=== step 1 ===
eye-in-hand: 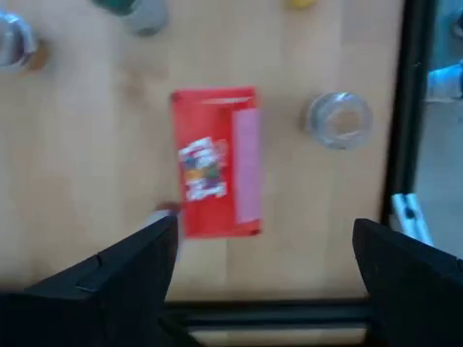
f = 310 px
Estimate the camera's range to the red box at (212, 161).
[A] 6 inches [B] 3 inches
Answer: A
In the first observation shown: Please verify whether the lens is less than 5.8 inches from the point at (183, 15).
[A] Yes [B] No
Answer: B
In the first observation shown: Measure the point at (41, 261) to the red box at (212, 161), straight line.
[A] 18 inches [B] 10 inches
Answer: B
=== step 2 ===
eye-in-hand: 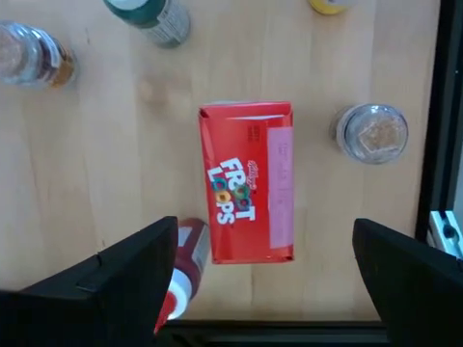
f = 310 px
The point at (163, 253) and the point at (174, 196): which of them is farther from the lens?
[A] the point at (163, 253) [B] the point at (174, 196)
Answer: B
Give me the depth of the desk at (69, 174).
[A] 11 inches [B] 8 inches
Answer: A
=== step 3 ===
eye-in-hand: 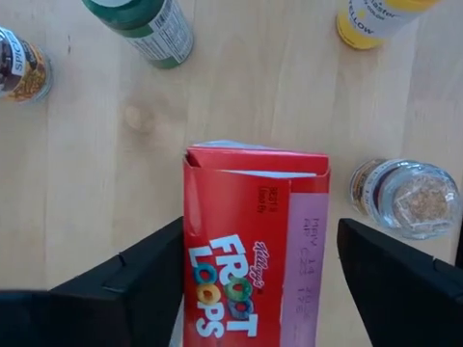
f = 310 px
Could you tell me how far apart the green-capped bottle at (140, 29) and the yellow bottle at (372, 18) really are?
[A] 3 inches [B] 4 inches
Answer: B
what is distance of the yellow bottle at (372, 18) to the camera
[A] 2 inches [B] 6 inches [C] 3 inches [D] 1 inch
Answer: B
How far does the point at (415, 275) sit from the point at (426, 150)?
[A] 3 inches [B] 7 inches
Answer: B
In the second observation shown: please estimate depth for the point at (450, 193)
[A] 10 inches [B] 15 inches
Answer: A
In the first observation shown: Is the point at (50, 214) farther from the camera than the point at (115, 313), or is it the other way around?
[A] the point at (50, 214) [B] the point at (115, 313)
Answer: A
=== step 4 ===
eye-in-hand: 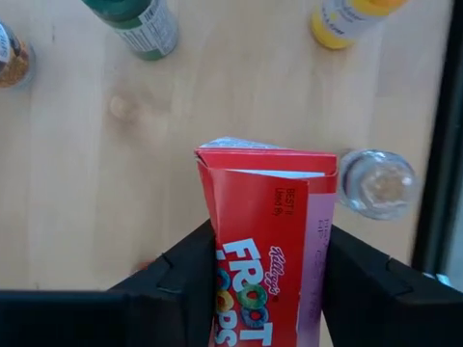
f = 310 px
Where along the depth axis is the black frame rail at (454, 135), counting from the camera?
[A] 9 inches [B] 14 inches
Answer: A
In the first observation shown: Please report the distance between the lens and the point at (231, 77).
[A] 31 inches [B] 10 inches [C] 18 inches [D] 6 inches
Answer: B
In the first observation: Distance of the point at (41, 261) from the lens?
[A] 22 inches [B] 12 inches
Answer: B
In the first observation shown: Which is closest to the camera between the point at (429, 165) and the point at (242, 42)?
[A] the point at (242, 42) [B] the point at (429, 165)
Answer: A
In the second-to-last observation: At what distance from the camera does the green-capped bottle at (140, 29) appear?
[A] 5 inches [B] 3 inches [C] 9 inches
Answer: A
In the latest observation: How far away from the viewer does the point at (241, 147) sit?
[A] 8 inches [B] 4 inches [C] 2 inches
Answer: B
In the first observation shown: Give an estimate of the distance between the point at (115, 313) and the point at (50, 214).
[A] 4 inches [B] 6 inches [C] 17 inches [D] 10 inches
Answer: D
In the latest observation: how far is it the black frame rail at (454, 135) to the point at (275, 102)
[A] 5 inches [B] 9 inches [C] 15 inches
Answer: A
